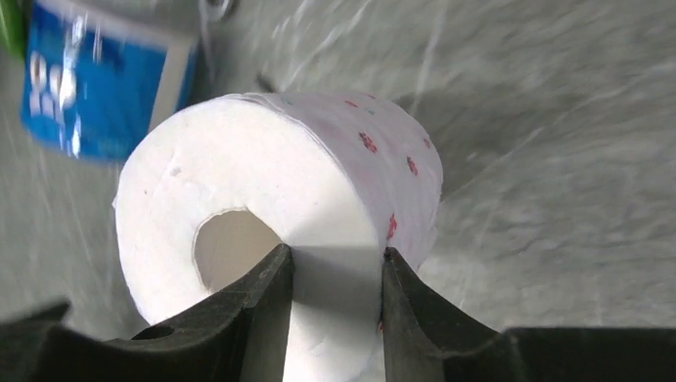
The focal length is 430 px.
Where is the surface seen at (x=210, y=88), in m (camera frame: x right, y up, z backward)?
(-0.110, 0.089, -0.372)

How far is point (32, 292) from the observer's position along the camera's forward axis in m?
0.544

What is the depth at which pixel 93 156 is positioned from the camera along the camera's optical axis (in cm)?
31.3

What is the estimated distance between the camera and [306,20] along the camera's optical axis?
32.4cm

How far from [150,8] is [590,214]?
1.298ft

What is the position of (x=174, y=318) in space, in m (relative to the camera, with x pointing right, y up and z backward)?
(-0.031, -0.025, -0.082)

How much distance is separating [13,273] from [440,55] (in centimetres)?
59.4

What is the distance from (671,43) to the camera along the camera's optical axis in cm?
23.0

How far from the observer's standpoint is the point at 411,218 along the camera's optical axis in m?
0.168

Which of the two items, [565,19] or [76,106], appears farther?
[76,106]

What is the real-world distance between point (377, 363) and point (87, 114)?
0.286m

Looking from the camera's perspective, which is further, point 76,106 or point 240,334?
point 76,106

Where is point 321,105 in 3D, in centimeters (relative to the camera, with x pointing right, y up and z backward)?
(-0.6, 3.1, -15.3)

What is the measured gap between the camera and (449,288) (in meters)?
0.306

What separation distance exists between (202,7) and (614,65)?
30.5 cm

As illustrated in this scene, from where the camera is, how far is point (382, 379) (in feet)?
1.122

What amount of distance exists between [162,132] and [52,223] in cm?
45.5

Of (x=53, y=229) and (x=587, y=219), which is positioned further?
(x=53, y=229)

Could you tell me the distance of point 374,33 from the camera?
11.93 inches

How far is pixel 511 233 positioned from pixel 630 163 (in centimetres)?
8.1

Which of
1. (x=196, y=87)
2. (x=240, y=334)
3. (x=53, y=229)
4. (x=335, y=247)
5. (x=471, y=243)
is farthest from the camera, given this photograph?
(x=53, y=229)

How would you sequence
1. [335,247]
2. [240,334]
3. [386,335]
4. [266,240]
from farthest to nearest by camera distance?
[266,240] > [335,247] > [386,335] > [240,334]

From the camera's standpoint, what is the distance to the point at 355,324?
0.138 m
